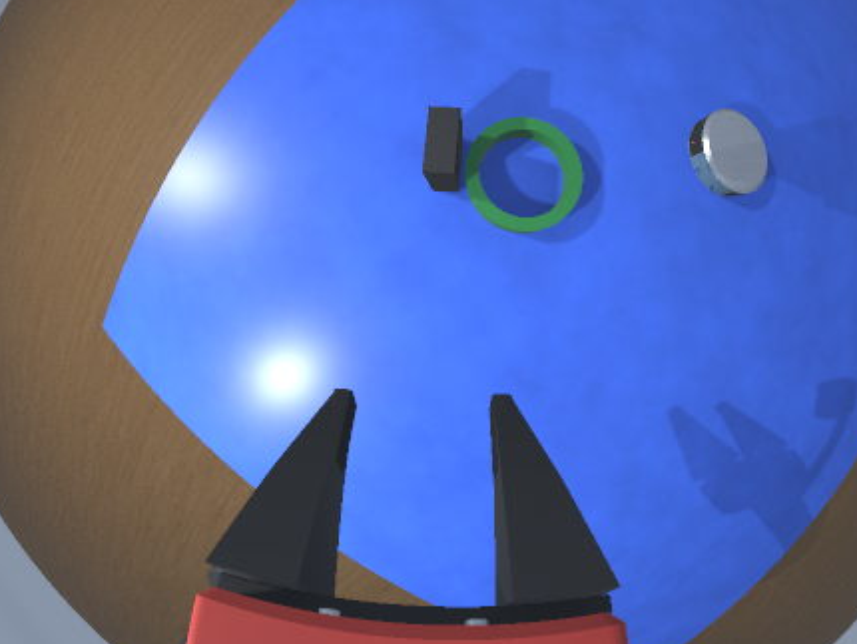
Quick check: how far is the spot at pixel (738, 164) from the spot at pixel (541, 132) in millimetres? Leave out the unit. 195
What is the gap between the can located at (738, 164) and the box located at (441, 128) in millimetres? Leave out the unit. 221
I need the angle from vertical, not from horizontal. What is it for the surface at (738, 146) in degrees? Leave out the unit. 90
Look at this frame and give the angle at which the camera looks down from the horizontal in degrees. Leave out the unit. 79
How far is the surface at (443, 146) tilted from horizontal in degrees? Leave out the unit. 0
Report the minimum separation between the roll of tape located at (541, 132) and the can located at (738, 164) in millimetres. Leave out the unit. 124
